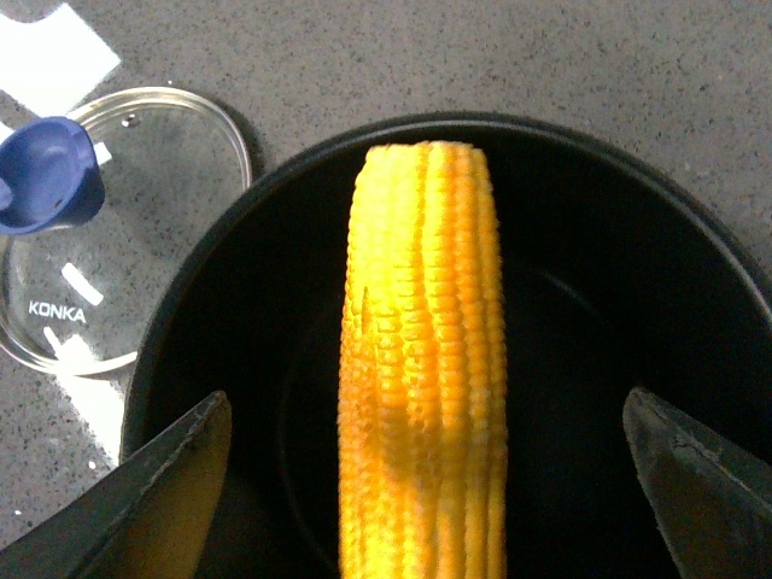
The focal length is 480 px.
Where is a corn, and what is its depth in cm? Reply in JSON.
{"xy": [422, 421], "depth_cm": 12.7}
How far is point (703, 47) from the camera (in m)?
0.226
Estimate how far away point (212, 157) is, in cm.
26.0
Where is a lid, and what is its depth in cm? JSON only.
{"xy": [89, 264], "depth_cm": 25.2}
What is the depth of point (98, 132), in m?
0.282
